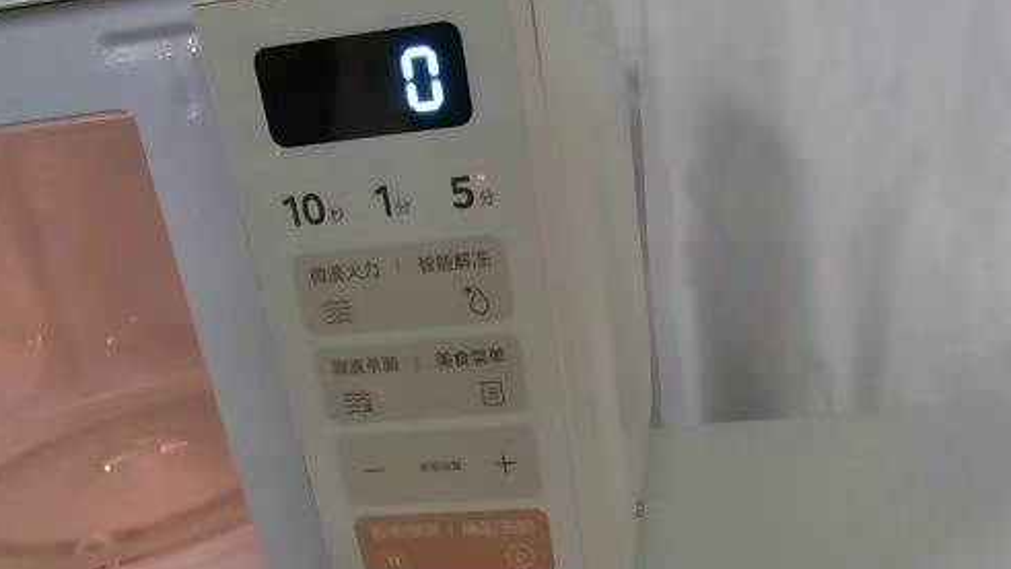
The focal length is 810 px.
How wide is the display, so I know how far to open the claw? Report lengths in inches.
I'd put it at 0.9 in.
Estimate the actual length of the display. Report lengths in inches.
Somewhere around 2.0 in.
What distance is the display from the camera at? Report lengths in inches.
7.7 in or so.
